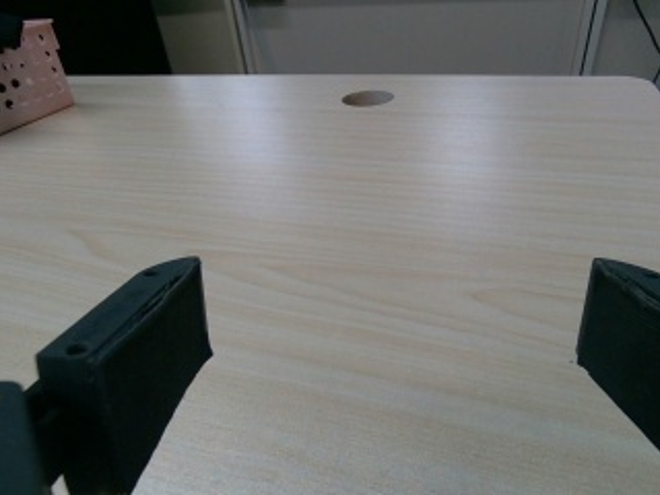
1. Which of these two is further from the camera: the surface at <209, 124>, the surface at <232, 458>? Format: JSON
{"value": "surface at <209, 124>"}
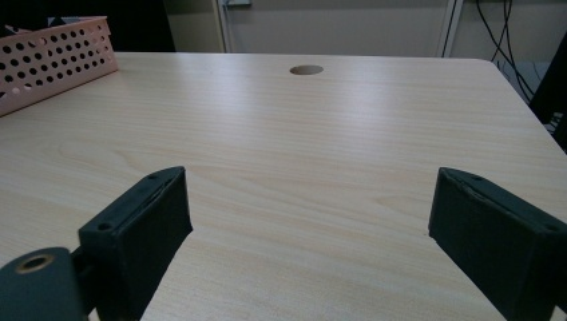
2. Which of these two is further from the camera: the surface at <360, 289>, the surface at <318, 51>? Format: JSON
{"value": "surface at <318, 51>"}
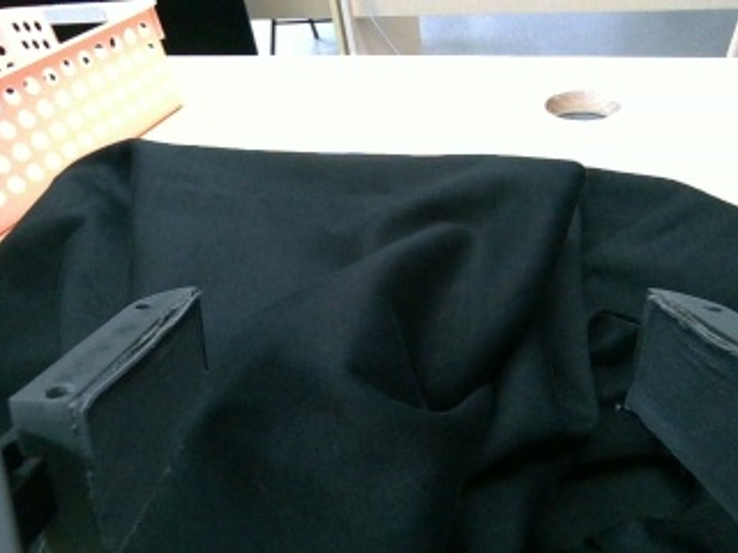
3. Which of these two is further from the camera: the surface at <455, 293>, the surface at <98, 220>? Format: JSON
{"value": "surface at <98, 220>"}
